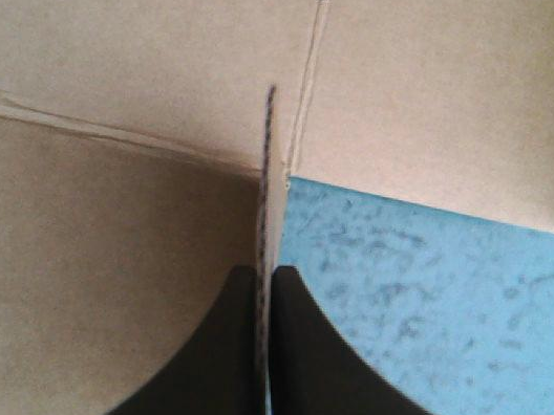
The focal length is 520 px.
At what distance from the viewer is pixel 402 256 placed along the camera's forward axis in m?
0.21

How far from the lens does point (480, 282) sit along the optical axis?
0.733 feet

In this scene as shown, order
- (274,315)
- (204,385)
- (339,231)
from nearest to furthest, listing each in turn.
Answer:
(204,385)
(274,315)
(339,231)

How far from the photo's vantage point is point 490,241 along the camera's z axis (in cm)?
22.4

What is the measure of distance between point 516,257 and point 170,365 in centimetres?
18.8

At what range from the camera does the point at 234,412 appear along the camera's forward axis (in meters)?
0.07

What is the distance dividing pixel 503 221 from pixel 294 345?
0.17 meters

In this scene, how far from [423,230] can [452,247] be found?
15 mm

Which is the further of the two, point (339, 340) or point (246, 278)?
point (246, 278)

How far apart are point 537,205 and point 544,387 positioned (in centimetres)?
7.7

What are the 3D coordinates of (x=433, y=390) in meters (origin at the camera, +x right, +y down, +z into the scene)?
(0.063, 0.073, 0.220)

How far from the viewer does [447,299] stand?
0.22m

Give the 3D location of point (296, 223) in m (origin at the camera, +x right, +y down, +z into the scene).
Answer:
(0.008, 0.006, 0.204)

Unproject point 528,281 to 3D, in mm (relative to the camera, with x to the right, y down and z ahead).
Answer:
(106, 31, 229)

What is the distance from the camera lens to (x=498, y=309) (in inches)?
8.91

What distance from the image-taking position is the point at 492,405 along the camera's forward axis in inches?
8.97

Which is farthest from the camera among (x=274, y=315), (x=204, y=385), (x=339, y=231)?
(x=339, y=231)

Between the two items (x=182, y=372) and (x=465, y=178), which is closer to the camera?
(x=182, y=372)

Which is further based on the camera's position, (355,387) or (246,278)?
(246,278)

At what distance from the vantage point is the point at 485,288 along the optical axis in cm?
22.4

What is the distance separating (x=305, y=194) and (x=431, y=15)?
0.09 meters

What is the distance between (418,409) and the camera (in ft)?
0.23
